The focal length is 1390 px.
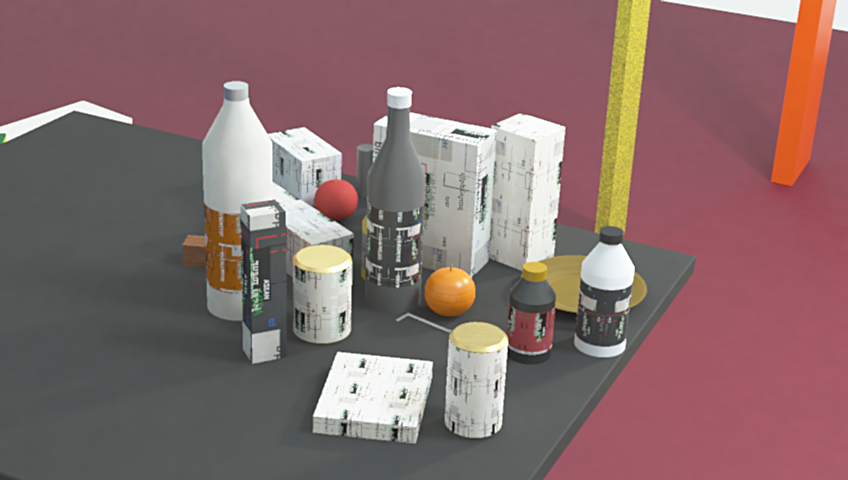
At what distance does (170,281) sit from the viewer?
1.928 m

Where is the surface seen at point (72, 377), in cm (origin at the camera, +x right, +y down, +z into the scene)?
(-42.7, 16.7, 169.4)

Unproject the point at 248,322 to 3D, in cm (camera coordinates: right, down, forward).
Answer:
(-21.7, 10.2, 172.6)

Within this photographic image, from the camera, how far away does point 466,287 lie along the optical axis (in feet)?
6.039

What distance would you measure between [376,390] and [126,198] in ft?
2.312

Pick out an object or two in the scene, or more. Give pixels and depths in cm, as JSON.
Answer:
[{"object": "bottle", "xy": [604, 296], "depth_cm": 175.0}, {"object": "box", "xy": [264, 280], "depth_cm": 169.6}]

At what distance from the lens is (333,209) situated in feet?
6.868

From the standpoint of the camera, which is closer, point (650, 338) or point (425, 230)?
point (425, 230)

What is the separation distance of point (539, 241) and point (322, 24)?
13.379ft

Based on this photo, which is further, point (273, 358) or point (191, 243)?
point (191, 243)

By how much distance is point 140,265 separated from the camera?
196.8cm

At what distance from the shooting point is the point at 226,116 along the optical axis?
5.707 ft

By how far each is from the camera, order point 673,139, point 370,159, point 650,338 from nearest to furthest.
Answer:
point 370,159, point 650,338, point 673,139

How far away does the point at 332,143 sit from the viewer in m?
4.714

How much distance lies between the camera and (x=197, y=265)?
6.454 feet

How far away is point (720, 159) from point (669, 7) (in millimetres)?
1830

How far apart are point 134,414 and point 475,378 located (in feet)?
1.321

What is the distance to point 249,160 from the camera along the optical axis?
1.743 metres
